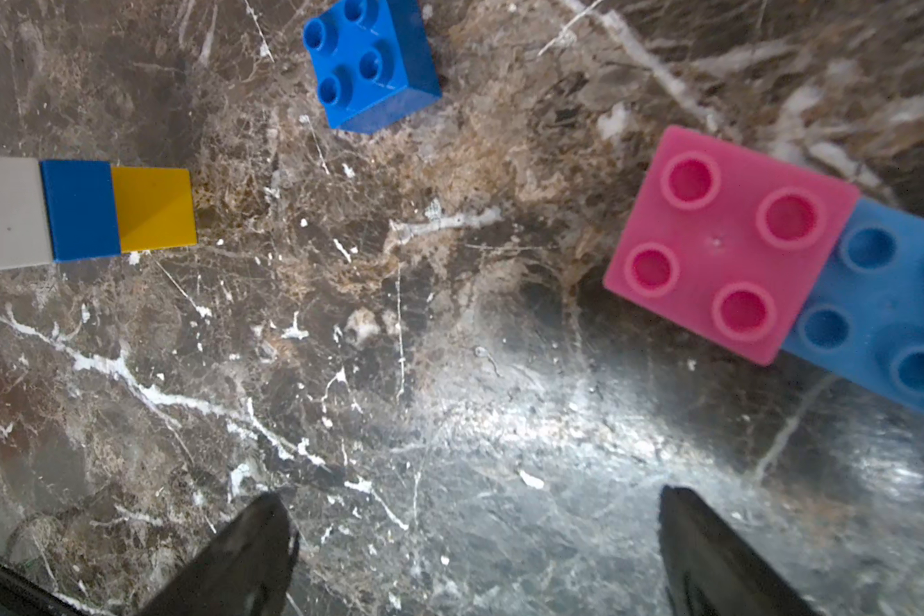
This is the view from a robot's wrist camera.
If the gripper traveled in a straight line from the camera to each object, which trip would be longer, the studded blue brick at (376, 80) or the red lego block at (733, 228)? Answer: the studded blue brick
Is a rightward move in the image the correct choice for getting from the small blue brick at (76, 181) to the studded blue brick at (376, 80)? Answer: yes
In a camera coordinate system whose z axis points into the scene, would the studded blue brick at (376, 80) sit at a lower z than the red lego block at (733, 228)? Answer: no
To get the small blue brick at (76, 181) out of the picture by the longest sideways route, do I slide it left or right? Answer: right
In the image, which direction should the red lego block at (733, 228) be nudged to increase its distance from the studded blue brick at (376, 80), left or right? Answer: right
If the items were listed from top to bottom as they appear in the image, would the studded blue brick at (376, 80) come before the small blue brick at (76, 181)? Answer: yes
